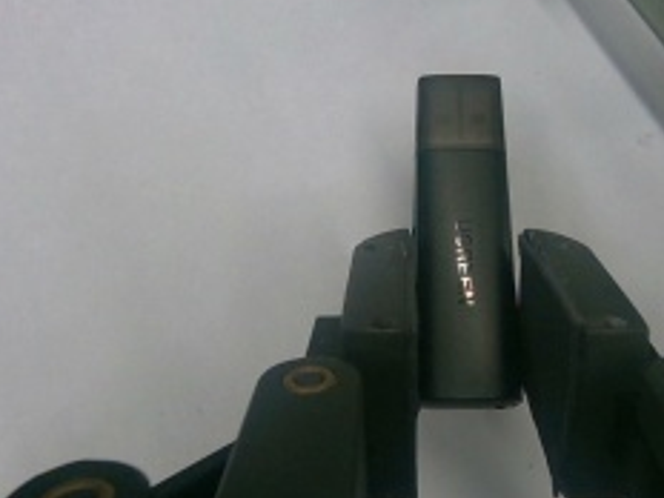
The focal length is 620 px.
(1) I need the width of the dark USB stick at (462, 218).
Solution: 0.6 inches
